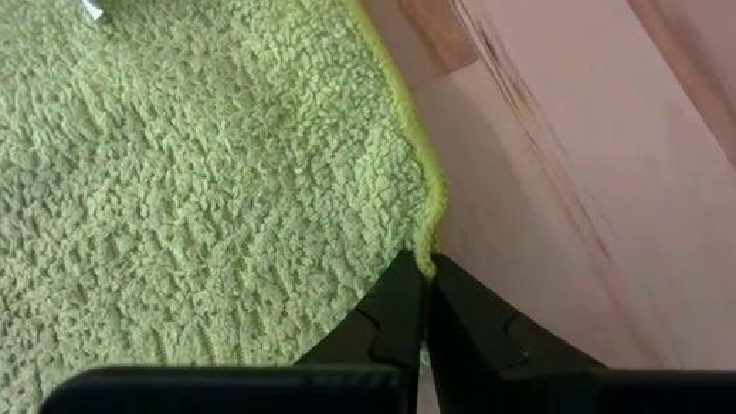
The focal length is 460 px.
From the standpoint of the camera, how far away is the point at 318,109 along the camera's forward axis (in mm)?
112

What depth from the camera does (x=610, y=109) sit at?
103 mm

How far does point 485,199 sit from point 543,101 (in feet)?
0.089

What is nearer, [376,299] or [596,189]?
[376,299]

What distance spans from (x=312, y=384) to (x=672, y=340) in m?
0.096

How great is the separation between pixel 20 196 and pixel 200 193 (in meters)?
0.044

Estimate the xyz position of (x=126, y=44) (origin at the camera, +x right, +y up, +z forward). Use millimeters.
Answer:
(-61, 41, 118)

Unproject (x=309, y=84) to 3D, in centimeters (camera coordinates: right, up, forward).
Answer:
(-1.4, 3.0, 11.3)

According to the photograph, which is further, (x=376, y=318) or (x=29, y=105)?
(x=29, y=105)

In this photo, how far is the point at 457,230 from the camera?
0.345 ft

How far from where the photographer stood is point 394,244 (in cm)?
10.4

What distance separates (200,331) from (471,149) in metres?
0.075

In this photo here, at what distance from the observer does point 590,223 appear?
0.102 m

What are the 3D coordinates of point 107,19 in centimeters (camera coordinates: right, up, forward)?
(-6.8, 4.9, 12.0)

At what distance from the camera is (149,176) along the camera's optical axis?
4.44 inches

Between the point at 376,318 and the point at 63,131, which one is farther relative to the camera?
the point at 63,131

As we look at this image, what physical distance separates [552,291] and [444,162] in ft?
0.125

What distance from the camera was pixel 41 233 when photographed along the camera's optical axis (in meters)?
0.113

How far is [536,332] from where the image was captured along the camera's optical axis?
68 mm

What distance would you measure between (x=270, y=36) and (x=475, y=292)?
8.1 cm

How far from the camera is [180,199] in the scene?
11.2 cm
